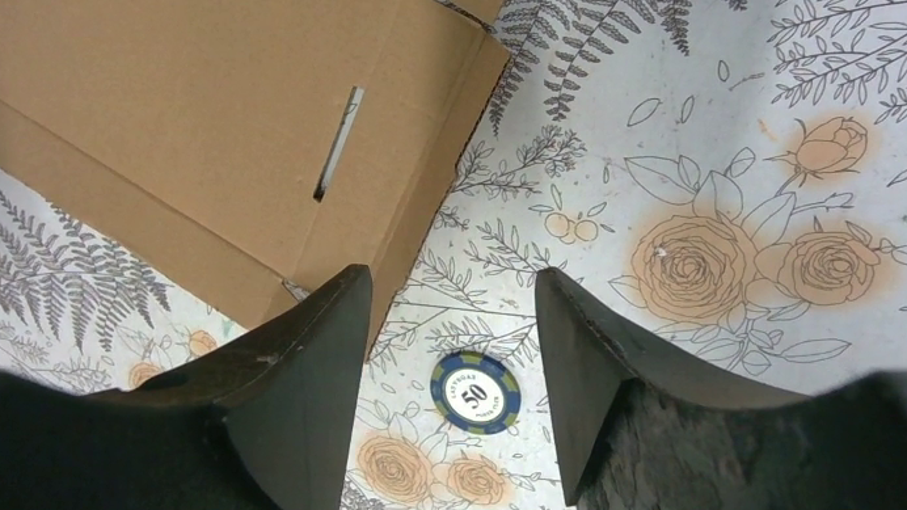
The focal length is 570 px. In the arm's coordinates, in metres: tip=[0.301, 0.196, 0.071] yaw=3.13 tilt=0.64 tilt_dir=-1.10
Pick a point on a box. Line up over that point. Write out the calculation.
Box: at (157, 28)
Spot straight below the gripper: (515, 206)
Gap right in the picture ≈ -0.153 m
Gap up in the picture ≈ 0.065 m
Picture right, in the arm's axes = (cos(yaw), sin(yaw)) = (cos(3.13), sin(3.13)) = (-1.000, 0.012)
Picture up, in the arm's axes = (-sin(yaw), cos(yaw)) = (-0.012, -1.000)
Move = gap right × picture right + gap up × picture up = -0.153 × (-1.000, 0.012) + 0.065 × (-0.012, -1.000) = (0.152, -0.067) m
Goal = tip + move = (0.301, 0.196) + (0.152, -0.067) = (0.453, 0.129) m
Length of the move = √(0.152² + (-0.067)²) = 0.166 m
Lined up already (within 0.02 m)? 0.166 ≥ 0.02, so no
